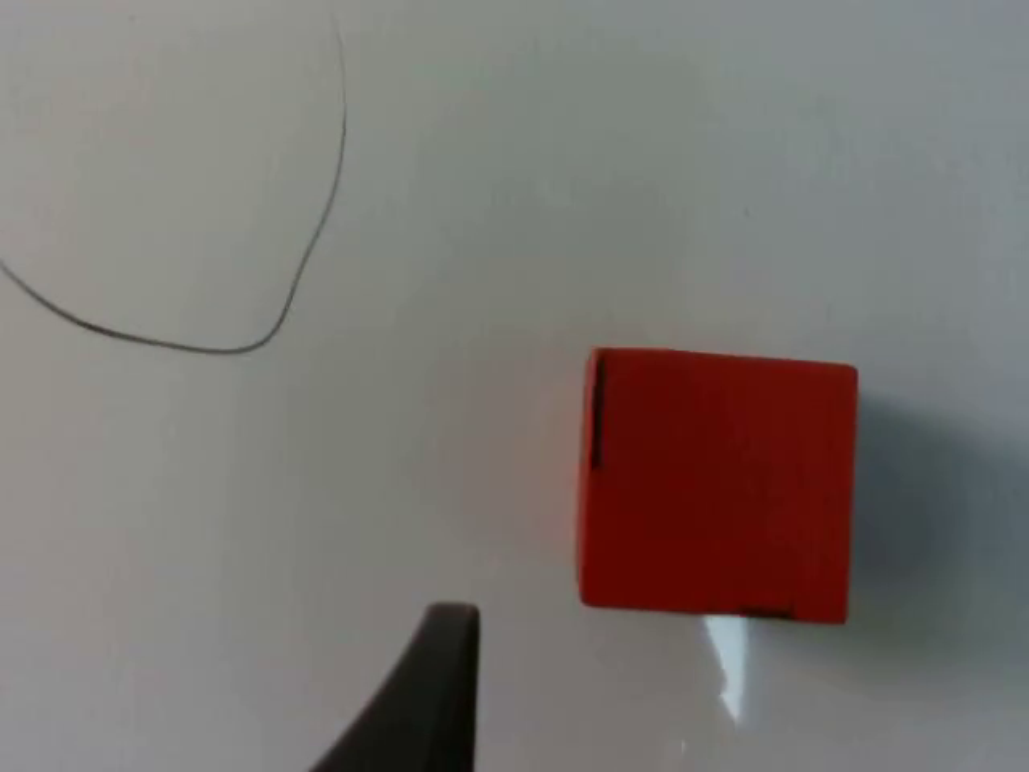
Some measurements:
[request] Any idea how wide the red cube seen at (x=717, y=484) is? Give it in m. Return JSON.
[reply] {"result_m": 0.051}
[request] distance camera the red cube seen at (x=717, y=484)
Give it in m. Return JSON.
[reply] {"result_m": 0.187}
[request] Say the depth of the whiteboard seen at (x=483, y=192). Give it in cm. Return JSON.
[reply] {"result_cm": 24.7}
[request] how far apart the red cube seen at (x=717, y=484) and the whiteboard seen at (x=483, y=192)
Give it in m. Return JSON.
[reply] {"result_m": 0.103}
